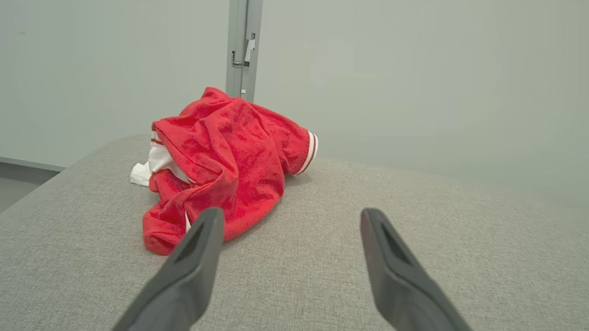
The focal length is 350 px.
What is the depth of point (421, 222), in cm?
40.5
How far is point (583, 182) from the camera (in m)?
0.790
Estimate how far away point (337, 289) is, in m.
0.290
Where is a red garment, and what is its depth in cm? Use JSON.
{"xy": [225, 165], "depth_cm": 31.2}
